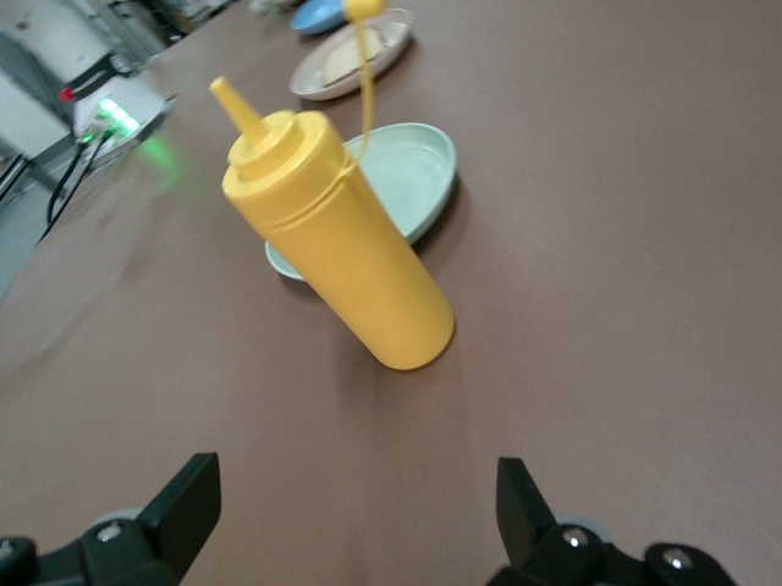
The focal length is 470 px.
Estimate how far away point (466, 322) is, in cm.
32.3
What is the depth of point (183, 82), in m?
1.171
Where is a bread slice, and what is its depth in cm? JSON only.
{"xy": [343, 60], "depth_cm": 69.2}
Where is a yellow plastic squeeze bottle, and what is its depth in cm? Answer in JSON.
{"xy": [295, 182], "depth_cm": 20.9}
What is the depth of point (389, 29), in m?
0.697
